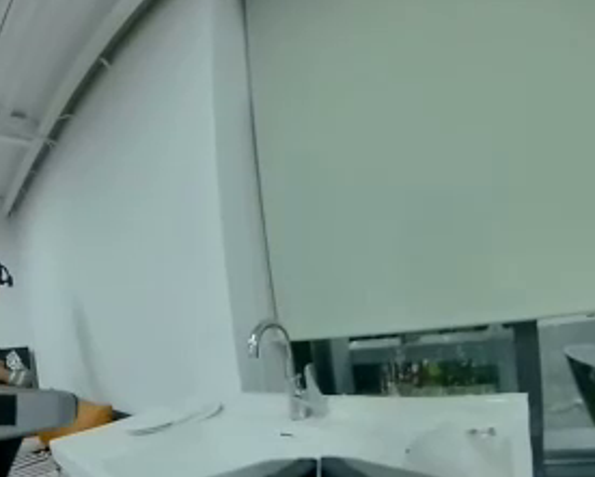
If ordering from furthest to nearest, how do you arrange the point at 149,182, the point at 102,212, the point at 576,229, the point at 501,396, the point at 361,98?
the point at 102,212 → the point at 149,182 → the point at 361,98 → the point at 576,229 → the point at 501,396

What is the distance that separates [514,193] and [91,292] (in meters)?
1.961

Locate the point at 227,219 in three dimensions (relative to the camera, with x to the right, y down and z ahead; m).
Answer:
(-0.230, -0.066, 1.065)

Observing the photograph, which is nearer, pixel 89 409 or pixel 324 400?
pixel 324 400

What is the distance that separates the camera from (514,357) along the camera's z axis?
2.253ft

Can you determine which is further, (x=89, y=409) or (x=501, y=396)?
(x=89, y=409)

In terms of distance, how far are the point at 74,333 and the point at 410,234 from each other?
2076mm

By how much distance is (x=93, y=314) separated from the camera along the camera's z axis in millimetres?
1615

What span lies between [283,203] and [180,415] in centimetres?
75.2

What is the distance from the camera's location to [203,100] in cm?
116.8

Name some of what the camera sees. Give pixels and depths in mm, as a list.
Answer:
- faucet [298, 406]: 725 mm

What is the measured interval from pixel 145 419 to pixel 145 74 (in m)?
1.520

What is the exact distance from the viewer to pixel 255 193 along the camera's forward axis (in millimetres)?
1202

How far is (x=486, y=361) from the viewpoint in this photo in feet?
3.864

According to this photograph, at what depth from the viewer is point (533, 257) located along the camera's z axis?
2.189 ft

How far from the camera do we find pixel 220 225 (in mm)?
1039

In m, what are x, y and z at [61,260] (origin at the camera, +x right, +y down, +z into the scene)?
(-1.637, 0.103, 2.009)

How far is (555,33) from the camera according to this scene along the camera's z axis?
666 millimetres
